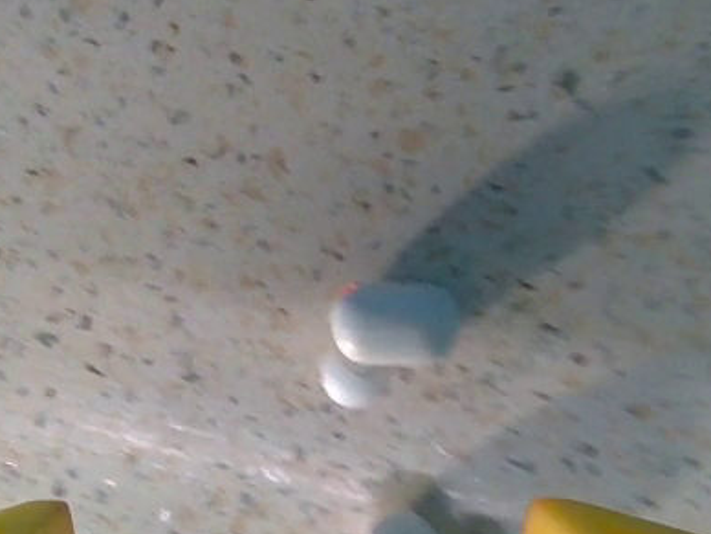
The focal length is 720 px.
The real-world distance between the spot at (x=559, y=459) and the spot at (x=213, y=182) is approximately 8 cm.
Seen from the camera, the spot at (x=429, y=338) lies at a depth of 12 cm.
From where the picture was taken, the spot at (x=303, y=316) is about 13 cm away.
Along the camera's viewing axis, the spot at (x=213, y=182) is 13 cm out.
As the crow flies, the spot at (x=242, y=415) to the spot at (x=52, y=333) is 4 cm.
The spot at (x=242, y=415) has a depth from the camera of 14 cm.
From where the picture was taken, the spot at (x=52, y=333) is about 14 cm away.
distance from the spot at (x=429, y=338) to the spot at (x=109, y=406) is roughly 7 cm
